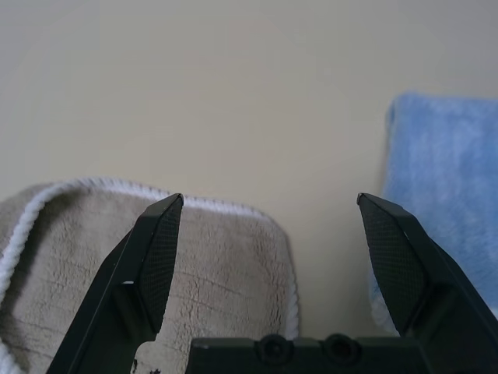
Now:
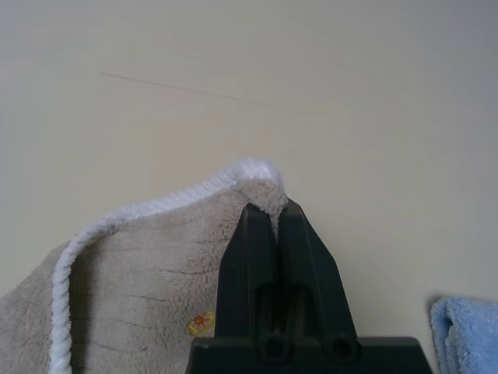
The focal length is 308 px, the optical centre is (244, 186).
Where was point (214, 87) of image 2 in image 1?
out of view
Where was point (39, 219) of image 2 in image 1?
[63, 66]
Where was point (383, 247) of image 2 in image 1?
[341, 79]
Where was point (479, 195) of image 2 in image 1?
[449, 35]
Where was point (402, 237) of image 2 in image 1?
[361, 71]
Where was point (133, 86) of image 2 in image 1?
out of view
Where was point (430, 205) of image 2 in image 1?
[394, 45]
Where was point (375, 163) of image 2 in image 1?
[344, 14]
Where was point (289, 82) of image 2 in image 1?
out of view
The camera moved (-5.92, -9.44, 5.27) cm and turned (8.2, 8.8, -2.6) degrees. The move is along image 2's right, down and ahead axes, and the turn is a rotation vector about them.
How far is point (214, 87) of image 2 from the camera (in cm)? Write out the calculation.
In image 1: out of view, so can't triangulate
Depth ≈ 27.2 cm
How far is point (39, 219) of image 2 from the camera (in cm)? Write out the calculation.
In image 1: (63, 66)
Lens distortion: small
Without the rotation = (63, 66) rotated by (-8.2, -8.8, 2.6) degrees = (9, 95)
Parallax in y = 95 − 219 = -124 px
Pixels from centre = 95 − 186 = -91 px
Depth = (focal length × move down − pixels from centre × move ahead) ÷ parallax = (308 × (-9.44) − (-91) × 5.27) ÷ (-124) = (-2907.52 − (-479.57)) ÷ (-124) = -2427.95 ÷ (-124) = 19.6 cm
